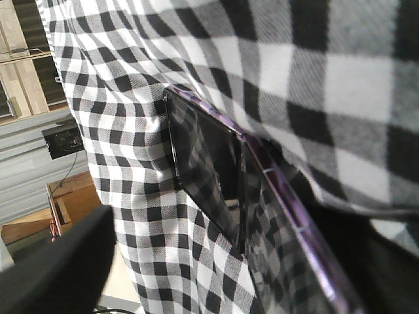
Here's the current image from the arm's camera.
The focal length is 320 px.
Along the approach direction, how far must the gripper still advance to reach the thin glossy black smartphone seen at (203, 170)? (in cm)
Around 5.4 cm.

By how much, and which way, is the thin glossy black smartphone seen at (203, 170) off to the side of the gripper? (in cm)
Left by 0.3 cm.

